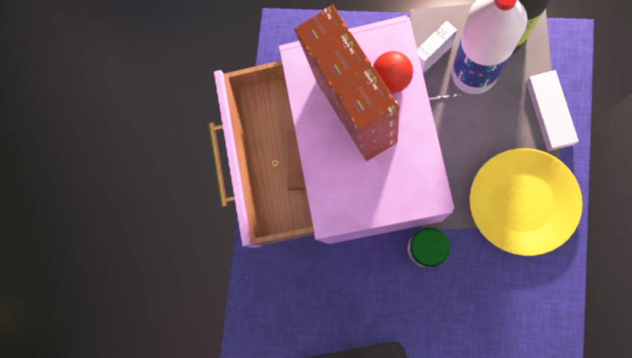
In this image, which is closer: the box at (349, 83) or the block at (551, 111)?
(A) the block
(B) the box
(B) the box
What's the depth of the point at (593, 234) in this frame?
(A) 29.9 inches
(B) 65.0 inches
(B) 65.0 inches
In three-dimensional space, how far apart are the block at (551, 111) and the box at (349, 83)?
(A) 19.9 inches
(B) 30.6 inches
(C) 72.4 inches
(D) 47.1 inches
(A) 19.9 inches
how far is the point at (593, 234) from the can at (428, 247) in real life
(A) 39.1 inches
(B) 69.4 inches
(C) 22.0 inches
(A) 39.1 inches
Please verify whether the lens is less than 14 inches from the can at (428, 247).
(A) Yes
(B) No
(B) No
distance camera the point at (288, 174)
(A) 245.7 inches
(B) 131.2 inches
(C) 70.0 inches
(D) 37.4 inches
(D) 37.4 inches
